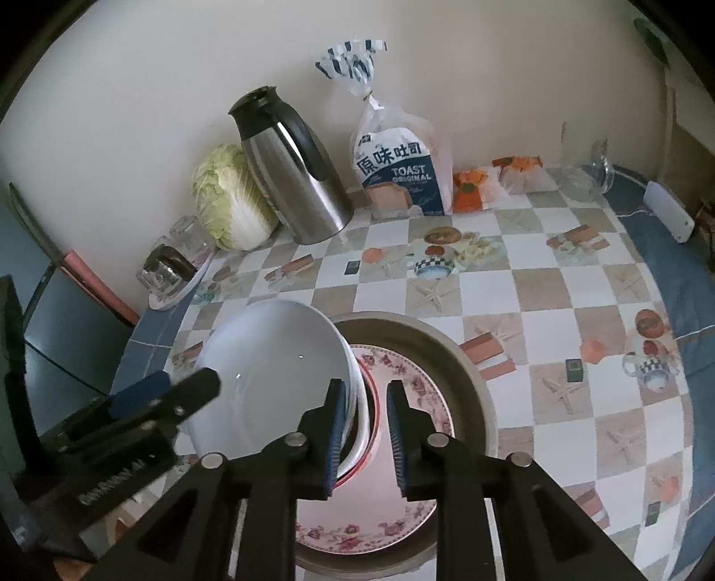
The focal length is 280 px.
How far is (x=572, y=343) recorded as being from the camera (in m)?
0.221

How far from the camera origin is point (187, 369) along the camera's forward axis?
1.299 feet

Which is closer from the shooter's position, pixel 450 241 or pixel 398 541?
pixel 398 541

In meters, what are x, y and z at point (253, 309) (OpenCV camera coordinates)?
(-0.073, -0.004, 0.175)

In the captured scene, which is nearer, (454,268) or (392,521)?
(392,521)

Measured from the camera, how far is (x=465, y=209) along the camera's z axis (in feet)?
1.196

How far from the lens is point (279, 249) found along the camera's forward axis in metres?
0.489

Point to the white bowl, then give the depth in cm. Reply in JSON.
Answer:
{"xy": [277, 380], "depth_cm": 17.1}

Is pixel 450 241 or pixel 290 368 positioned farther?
pixel 450 241

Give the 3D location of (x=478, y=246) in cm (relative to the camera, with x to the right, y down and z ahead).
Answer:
(15.3, -9.0, 33.0)

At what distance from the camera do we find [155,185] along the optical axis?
21.07 inches

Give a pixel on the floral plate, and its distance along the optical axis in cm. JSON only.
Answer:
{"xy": [402, 523], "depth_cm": 15.5}

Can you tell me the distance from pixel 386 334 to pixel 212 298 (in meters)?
0.392

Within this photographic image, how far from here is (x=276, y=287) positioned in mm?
424

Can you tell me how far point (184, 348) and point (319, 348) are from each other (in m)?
0.408

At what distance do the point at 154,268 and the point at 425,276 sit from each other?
590 mm

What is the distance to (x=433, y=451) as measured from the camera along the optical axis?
7.0cm

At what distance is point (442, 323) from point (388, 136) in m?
0.248

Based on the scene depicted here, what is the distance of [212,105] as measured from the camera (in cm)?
36.9
